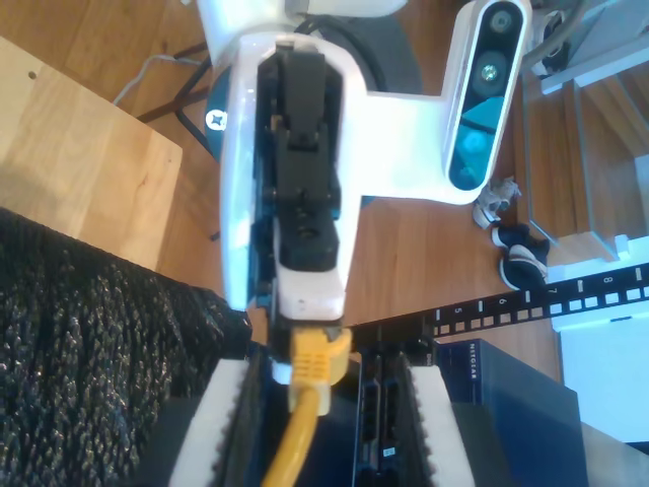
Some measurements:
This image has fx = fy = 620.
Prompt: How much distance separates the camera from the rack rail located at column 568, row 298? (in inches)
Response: approx. 20.2 in

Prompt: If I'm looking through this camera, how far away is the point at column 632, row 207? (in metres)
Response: approx. 4.260 m

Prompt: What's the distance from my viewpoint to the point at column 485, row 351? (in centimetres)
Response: approx. 52.6 cm

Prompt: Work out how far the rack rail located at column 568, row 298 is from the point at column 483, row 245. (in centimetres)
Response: approx. 297.3 cm

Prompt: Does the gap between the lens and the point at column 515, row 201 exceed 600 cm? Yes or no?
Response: no

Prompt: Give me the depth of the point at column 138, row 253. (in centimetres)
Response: approx. 65.0 cm

